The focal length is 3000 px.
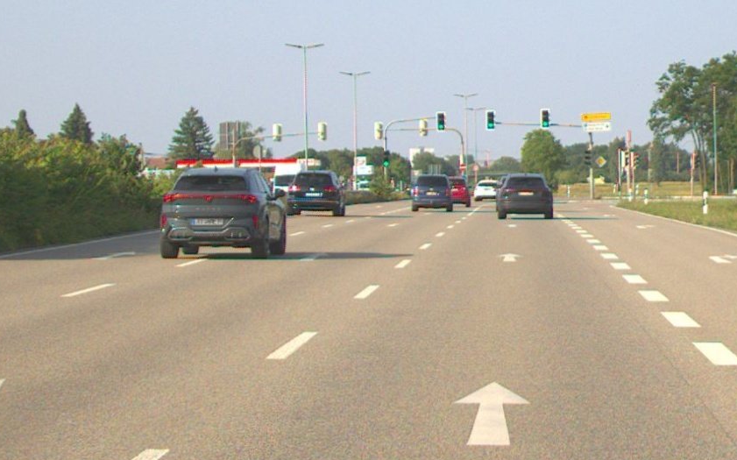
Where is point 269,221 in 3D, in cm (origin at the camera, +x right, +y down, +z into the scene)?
(-165, -15, 5023)

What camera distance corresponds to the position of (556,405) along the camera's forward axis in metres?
19.5

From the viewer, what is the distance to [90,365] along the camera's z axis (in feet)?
76.8

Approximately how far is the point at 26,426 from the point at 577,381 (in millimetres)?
5183

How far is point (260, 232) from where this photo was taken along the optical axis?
50543 mm

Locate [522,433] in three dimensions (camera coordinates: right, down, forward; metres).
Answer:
(0.90, 1.18, 17.58)

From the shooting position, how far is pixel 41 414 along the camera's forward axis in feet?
61.4

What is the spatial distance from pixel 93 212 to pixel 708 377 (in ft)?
136

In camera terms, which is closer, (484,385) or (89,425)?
(89,425)

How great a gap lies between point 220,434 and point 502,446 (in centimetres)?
174

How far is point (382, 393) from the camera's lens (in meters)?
20.4

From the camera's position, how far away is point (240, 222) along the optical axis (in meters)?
50.3

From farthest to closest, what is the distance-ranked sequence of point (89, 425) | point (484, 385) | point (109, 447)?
point (484, 385) → point (89, 425) → point (109, 447)

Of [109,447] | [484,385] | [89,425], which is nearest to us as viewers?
[109,447]

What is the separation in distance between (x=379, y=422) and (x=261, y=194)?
32339 mm

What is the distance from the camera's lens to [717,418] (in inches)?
732

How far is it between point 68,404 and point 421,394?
8.05 ft

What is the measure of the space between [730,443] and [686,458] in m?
1.04

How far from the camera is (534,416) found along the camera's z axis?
61.2ft

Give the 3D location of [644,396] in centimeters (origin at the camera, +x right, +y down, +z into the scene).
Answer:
(187, 112, 2024)

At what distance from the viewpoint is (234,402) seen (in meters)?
19.7
